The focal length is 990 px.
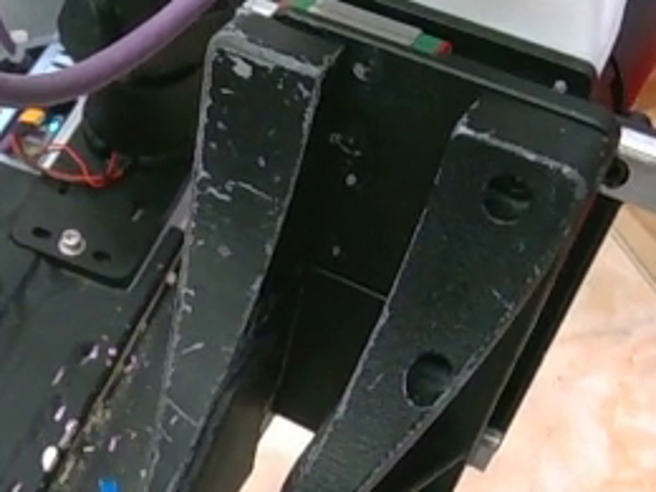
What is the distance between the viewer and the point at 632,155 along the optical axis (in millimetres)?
169

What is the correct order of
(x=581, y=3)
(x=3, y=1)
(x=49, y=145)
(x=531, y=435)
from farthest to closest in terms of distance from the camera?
(x=3, y=1) → (x=49, y=145) → (x=531, y=435) → (x=581, y=3)

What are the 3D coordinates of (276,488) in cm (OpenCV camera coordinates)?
(-2.3, 11.0, 44.4)

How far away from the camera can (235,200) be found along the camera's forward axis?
0.577 feet

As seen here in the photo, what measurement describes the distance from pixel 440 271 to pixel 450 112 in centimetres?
2.5

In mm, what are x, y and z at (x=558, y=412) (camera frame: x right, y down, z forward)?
(109, 81, 493)

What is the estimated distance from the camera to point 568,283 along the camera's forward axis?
0.193 meters

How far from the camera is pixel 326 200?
187 mm

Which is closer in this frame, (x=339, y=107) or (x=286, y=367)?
(x=339, y=107)

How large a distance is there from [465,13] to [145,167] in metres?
0.381

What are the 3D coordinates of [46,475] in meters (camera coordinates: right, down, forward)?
(-0.128, 0.104, 0.434)

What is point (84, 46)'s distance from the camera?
1.532 ft

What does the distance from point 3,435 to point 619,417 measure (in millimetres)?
293

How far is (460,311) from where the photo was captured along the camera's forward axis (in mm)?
165

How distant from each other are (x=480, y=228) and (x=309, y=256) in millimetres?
44

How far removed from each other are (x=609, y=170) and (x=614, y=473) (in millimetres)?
338

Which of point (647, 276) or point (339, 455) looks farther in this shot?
point (647, 276)

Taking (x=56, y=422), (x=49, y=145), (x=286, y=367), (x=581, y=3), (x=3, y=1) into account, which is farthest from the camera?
(x=3, y=1)

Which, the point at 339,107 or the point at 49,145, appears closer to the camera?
the point at 339,107

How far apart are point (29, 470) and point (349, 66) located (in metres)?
0.323

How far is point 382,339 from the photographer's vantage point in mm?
170

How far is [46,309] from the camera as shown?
18.99 inches

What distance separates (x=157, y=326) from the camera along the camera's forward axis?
0.499 meters
